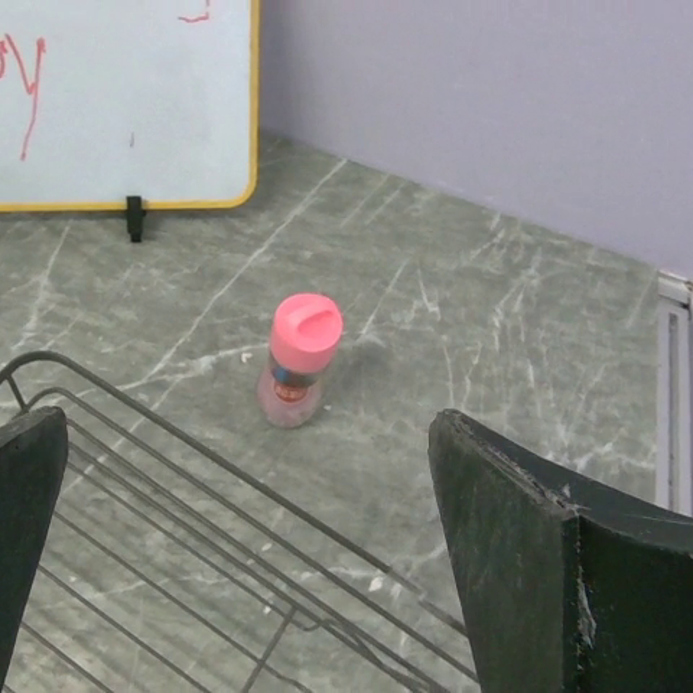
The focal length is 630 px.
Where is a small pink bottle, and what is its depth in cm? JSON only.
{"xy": [308, 324], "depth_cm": 37.4}
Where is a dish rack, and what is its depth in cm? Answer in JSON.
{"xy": [189, 599], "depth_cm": 40.8}
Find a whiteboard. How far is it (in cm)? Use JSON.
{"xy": [2, 104], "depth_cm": 48.8}
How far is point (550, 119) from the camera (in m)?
0.531
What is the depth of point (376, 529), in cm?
44.7
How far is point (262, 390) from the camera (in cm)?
44.9
